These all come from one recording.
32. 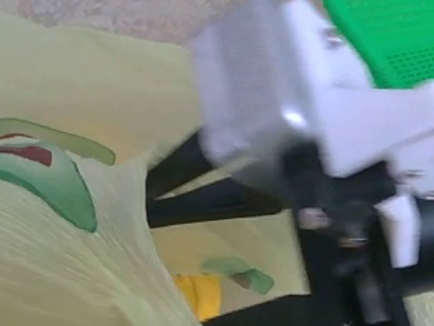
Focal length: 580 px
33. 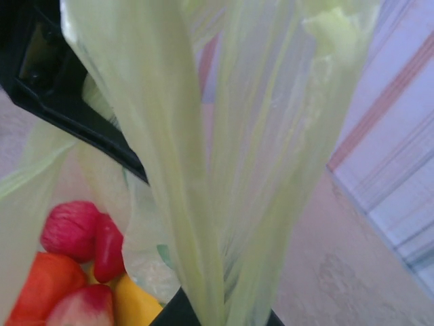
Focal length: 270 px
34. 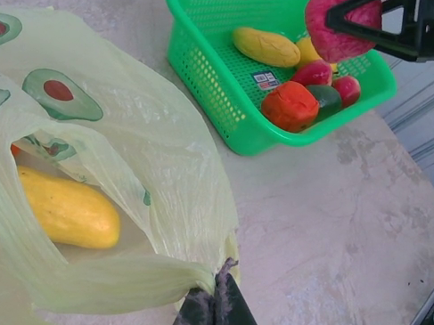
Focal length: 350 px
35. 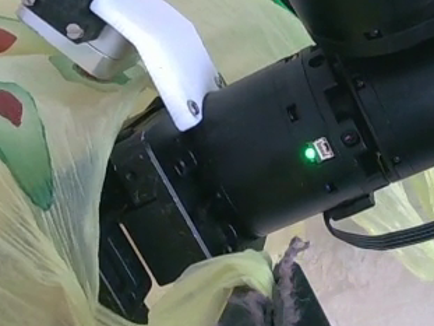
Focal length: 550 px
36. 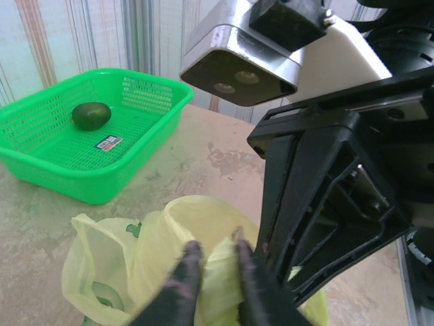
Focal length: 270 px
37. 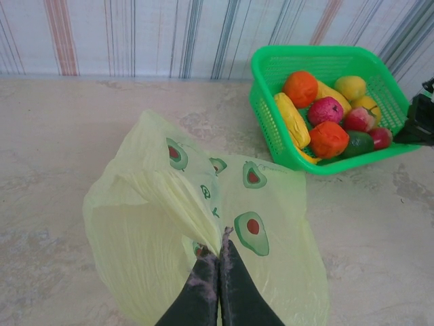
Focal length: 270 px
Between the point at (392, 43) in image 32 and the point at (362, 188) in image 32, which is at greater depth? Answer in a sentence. The point at (392, 43) in image 32 sits farther back.
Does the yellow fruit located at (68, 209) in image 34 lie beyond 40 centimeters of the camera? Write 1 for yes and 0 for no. 0
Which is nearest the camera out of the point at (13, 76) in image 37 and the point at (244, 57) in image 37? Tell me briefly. Looks like the point at (13, 76) in image 37.
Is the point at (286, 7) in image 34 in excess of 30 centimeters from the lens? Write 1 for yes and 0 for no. 1
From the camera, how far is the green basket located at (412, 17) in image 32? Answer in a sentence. The green basket located at (412, 17) in image 32 sits about 54.5 centimeters away.
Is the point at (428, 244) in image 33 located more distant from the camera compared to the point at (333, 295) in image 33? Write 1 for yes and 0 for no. 1
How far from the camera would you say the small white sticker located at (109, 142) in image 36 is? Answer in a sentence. The depth is 56.3 centimeters.
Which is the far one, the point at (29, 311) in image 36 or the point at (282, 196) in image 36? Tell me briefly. The point at (29, 311) in image 36, I'd say.
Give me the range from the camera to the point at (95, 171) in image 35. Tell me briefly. Maybe 16.7 centimeters.
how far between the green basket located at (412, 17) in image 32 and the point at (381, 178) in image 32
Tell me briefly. Approximately 47.6 centimeters.
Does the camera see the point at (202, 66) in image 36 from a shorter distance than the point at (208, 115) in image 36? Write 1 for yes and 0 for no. 1
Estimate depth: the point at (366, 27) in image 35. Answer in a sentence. I'd estimate 14.1 centimeters.
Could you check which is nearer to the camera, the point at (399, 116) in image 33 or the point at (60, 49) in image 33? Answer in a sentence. The point at (60, 49) in image 33 is closer to the camera.
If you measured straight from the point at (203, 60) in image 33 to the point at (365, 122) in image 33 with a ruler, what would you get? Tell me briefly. 42.5 centimeters
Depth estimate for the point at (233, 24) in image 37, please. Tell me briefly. Estimated at 61.2 centimeters.
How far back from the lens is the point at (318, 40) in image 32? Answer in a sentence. It's roughly 14.1 centimeters from the lens.
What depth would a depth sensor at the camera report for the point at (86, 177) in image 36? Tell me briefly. Depth: 35.1 centimeters.
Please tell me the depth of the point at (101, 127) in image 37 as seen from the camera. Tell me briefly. Around 48.6 centimeters.
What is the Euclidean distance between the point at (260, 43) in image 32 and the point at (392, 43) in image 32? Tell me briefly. Just about 45.5 centimeters.
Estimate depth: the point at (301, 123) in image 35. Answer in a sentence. That's 17.3 centimeters.
